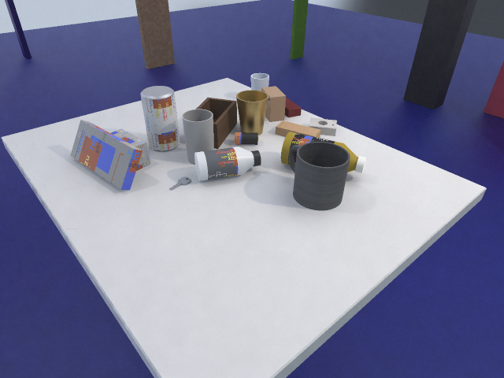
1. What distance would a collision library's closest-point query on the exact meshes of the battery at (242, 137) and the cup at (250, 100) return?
approx. 2 centimeters
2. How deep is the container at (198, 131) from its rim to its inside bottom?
approx. 9 centimeters
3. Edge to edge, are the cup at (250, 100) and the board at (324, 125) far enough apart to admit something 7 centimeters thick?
yes
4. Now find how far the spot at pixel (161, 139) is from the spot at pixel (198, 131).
approx. 11 centimeters
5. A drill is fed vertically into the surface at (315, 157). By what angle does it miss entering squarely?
approx. 90°
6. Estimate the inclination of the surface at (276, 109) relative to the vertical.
approx. 0°
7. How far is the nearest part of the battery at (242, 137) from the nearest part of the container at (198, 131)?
approx. 6 centimeters
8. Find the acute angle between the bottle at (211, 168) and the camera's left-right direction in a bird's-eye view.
approx. 17°
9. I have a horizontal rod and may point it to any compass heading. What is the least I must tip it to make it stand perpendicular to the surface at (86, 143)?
approx. 32°
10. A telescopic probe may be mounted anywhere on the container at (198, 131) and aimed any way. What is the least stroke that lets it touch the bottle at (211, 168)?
approx. 2 centimeters
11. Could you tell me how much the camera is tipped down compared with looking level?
approx. 35°
